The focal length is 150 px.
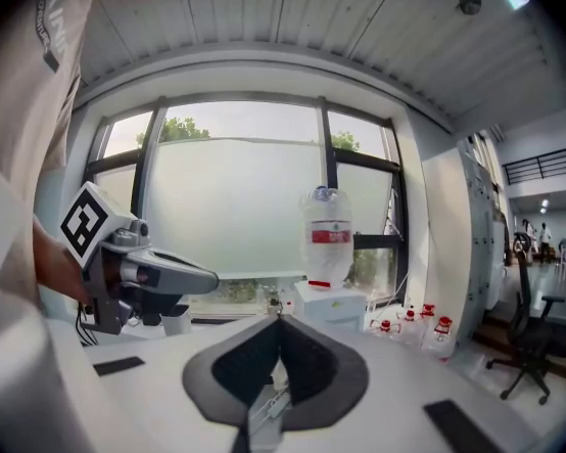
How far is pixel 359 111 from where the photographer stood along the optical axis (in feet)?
4.94

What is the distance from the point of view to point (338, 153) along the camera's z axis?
132.7 centimetres

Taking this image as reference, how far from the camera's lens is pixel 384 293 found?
1.54 metres

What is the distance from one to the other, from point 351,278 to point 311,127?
160.6cm

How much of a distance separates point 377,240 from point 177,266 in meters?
1.59

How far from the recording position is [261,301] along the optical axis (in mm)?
1255

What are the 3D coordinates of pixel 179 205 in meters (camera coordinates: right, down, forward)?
(-0.884, -0.194, 1.174)

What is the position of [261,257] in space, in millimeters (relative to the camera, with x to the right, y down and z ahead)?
(-182, 252, 1246)

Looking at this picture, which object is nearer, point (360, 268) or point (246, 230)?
point (246, 230)

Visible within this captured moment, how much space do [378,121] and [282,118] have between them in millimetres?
1223

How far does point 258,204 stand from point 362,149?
1.30 m

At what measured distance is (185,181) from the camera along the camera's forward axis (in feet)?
3.92

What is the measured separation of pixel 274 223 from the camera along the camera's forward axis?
127.9cm

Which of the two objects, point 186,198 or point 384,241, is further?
point 384,241

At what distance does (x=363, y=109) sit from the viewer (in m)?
1.48

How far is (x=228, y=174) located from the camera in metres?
1.25

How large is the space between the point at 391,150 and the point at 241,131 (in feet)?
5.53

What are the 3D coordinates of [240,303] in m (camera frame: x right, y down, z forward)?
(-0.374, 0.669, 1.231)

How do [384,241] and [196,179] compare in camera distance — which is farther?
[384,241]

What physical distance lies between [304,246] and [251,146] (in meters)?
1.07

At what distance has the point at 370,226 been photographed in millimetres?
1475
